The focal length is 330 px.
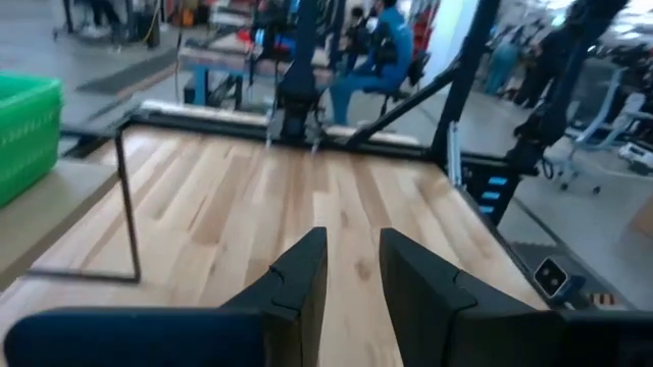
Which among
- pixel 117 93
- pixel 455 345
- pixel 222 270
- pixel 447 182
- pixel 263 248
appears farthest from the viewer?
pixel 117 93

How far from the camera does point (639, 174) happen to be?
13.256ft

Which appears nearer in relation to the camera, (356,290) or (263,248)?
(356,290)

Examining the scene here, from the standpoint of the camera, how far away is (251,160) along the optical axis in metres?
0.69

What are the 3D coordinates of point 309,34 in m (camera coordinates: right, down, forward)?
(-0.041, -0.328, 0.709)

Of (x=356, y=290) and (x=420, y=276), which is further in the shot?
(x=356, y=290)

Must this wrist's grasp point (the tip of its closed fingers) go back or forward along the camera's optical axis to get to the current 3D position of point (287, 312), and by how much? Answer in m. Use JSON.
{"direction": "back", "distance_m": 0.054}

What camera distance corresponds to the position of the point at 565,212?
2.94 metres

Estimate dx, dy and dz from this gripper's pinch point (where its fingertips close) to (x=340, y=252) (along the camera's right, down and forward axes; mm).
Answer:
(6, 76, 367)

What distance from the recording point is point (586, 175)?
3706 millimetres

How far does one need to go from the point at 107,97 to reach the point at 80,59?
1361 millimetres

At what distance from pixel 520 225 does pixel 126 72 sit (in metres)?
4.27

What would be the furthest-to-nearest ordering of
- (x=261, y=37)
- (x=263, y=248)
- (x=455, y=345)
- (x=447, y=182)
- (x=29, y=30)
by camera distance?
1. (x=29, y=30)
2. (x=261, y=37)
3. (x=447, y=182)
4. (x=263, y=248)
5. (x=455, y=345)

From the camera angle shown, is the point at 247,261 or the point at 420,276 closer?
the point at 420,276

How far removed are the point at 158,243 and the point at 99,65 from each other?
435.1cm

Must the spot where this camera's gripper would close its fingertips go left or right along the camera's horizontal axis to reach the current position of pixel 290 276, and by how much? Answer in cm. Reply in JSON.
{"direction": "left", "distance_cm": 1.8}

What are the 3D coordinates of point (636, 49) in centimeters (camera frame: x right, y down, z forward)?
(313.2, -139.8, 334.0)

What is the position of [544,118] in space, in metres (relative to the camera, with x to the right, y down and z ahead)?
(0.542, -0.170, 0.824)

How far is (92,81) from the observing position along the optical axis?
10.744ft

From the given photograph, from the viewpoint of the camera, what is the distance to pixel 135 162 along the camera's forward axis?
603 mm

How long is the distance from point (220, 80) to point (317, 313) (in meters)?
2.19

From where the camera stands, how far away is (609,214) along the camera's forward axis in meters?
3.05

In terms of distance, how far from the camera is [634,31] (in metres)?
3.29

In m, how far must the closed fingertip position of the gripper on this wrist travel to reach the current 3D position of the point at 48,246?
0.22

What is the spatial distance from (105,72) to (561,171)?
516.1 centimetres

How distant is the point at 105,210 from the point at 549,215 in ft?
10.77

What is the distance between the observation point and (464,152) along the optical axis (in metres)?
0.91
